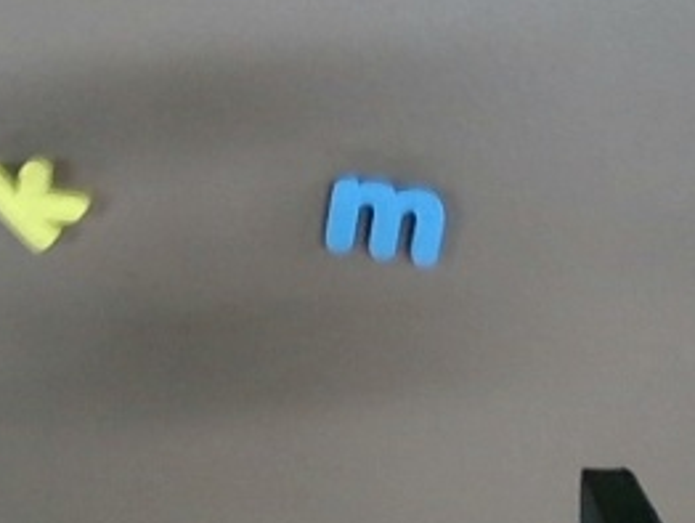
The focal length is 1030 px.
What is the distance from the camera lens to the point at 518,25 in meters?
0.316

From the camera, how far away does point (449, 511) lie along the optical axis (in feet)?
1.179

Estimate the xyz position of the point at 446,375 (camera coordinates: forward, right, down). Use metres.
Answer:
(0.347, 0.033, 0.037)

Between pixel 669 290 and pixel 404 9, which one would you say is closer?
pixel 404 9

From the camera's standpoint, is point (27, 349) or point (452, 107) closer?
point (452, 107)

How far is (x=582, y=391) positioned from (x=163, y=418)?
139 mm

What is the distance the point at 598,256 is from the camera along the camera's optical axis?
1.103 feet

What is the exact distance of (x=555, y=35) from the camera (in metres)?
0.317

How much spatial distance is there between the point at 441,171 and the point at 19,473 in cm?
17.4

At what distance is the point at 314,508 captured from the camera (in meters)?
0.359

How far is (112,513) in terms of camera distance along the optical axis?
14.17 inches

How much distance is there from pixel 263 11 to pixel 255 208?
0.207 ft

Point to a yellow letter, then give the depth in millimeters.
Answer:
[27, 200], 324 millimeters

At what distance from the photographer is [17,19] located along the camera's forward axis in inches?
12.47

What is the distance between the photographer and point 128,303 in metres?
0.341

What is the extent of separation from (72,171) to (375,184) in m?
0.097

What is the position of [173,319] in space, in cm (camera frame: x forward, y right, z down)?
(34.2, -5.7, 1.8)

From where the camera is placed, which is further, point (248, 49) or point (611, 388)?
point (611, 388)
